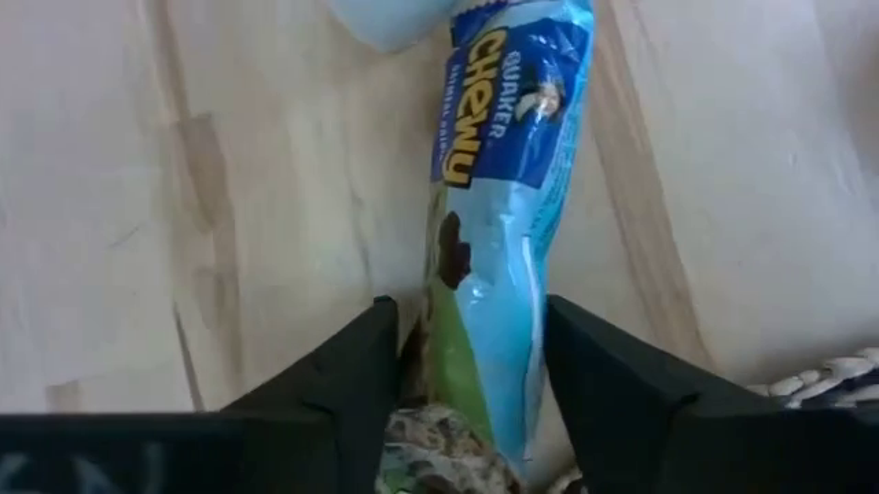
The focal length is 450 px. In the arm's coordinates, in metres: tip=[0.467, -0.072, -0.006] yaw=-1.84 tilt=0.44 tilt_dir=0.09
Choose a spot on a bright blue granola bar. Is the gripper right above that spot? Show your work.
Bright blue granola bar: at (501, 235)
Where the gripper would land: (480, 318)
Gap right in the image ≈ 0.005 m
Gap up in the image ≈ 0.018 m
Image right, in the arm's axes = (cos(yaw), sin(yaw)) = (cos(-1.84), sin(-1.84)) = (-0.266, -0.964)
Image up, in the arm's axes = (-sin(yaw), cos(yaw)) = (0.964, -0.266)
Move = gap right × image right + gap up × image up = 0.005 × (-0.266, -0.964) + 0.018 × (0.964, -0.266) = (0.016, -0.010) m
Target = tip + move = (0.467, -0.072) + (0.016, -0.010) = (0.483, -0.082) m
Length of the move = √(0.016² + (-0.010)²) = 0.019 m
Lined up (within 0.02 m)? 0.019 < 0.02, so yes
